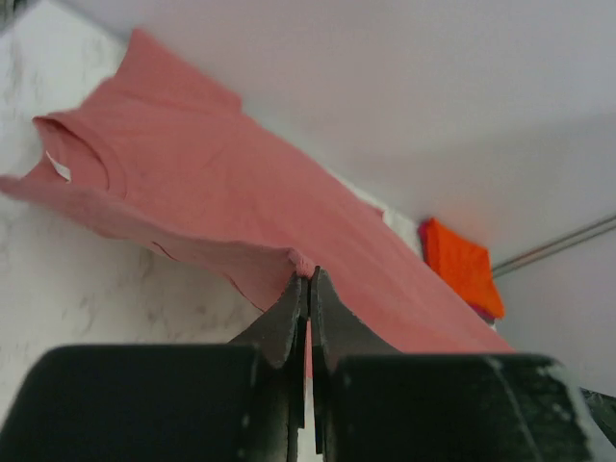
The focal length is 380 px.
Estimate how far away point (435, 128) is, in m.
0.714
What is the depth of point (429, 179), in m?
0.818
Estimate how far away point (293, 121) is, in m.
0.714
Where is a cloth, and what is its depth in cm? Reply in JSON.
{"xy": [458, 260], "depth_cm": 92.1}
